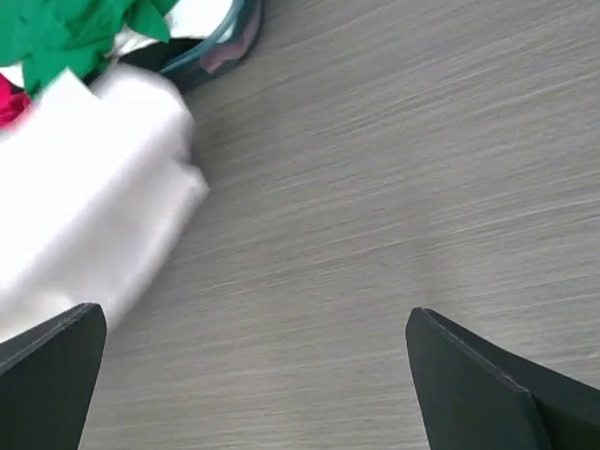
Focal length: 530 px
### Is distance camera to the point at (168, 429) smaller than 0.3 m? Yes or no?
No.

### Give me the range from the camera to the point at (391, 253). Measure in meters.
0.428 m.

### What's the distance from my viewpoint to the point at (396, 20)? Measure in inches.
18.6 in.

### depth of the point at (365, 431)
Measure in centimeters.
40.3 cm.

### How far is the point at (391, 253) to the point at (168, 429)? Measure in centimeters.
26.2 cm.

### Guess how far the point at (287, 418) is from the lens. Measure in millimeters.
431 mm.

